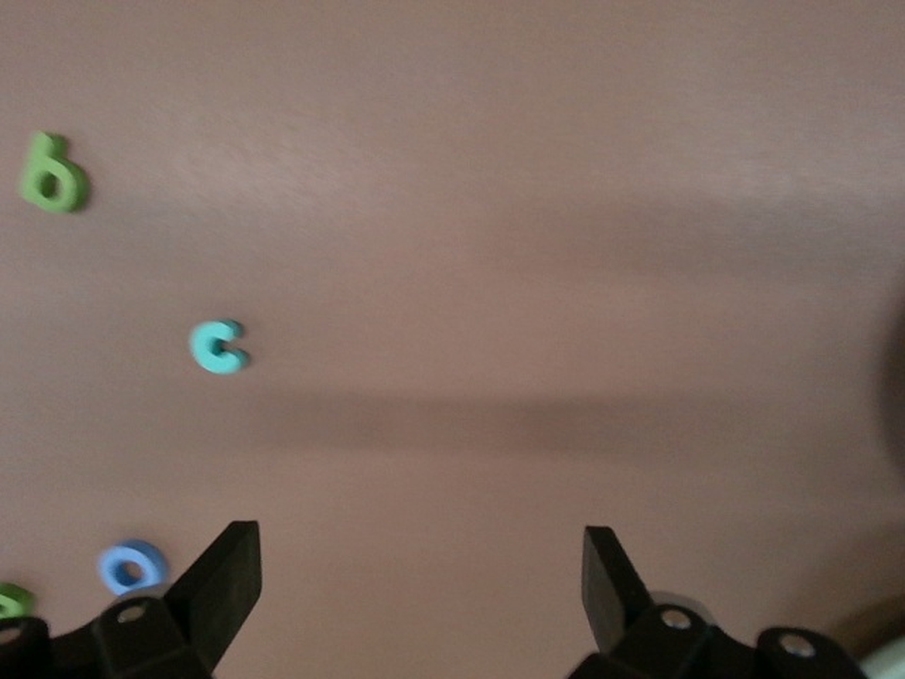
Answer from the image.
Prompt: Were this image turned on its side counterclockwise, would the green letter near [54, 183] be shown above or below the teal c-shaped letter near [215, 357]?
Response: below

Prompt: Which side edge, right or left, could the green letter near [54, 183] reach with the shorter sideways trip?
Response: left

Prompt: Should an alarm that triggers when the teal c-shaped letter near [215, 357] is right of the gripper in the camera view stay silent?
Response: yes

